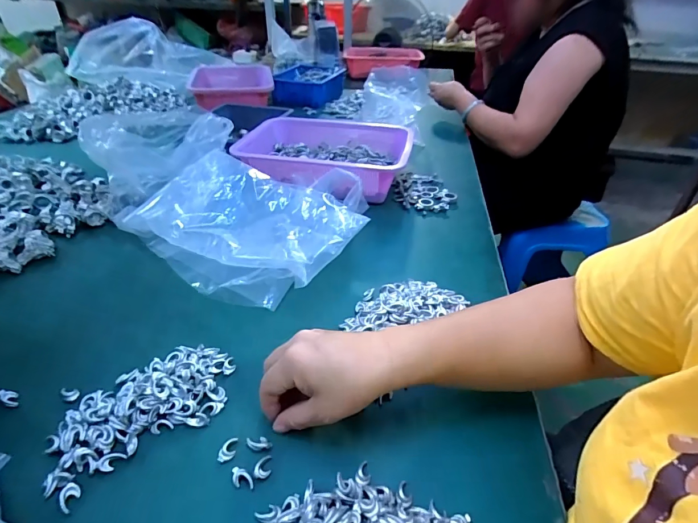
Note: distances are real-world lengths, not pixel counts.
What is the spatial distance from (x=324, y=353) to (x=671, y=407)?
0.21m

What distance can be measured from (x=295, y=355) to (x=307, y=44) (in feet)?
4.40

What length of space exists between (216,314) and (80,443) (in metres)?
0.17

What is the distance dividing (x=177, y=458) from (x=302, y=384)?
12.3 centimetres

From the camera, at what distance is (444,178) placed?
0.74 metres

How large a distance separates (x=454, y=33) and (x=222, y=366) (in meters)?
1.97

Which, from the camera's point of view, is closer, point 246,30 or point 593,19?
point 593,19

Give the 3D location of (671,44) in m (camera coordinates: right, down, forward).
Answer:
(1.546, -1.044, 1.818)

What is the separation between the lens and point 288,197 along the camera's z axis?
1.878 feet

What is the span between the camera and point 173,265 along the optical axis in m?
0.52

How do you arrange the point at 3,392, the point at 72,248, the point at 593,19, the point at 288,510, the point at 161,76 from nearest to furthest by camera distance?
the point at 288,510
the point at 3,392
the point at 72,248
the point at 593,19
the point at 161,76

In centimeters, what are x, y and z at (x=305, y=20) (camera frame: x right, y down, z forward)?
(-26.4, -146.7, 230.2)

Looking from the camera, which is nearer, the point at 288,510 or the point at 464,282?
the point at 288,510

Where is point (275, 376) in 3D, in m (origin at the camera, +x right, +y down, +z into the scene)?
(-0.058, 0.091, 0.299)

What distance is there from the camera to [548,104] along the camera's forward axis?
834mm

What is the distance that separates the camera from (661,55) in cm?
182.3

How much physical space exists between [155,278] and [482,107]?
806 millimetres

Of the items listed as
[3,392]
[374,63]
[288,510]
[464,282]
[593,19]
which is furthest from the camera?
[374,63]

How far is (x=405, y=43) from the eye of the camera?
192.2 centimetres

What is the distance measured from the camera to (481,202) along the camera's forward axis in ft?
2.17

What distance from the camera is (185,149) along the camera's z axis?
616 millimetres

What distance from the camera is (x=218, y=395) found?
352 mm
